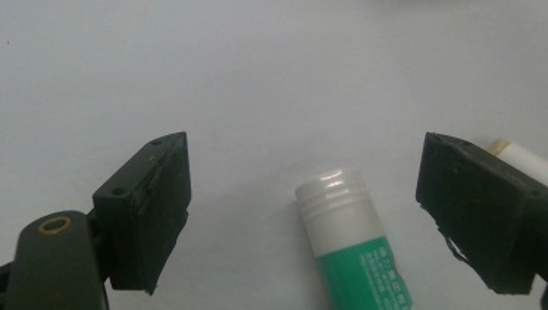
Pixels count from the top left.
- nearer item, the spot at (469, 309) vs the spot at (260, 18): the spot at (469, 309)
- estimated depth of the spot at (8, 135): 5 in
- 3D distance between the spot at (203, 118) and the spot at (260, 18): 3 in
